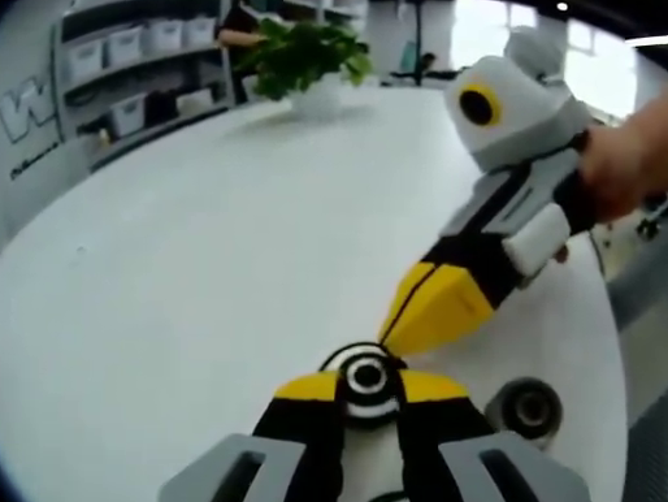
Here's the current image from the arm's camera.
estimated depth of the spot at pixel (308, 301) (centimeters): 19.0
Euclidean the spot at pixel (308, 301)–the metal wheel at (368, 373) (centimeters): 8.2
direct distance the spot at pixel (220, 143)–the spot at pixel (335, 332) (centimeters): 55.9
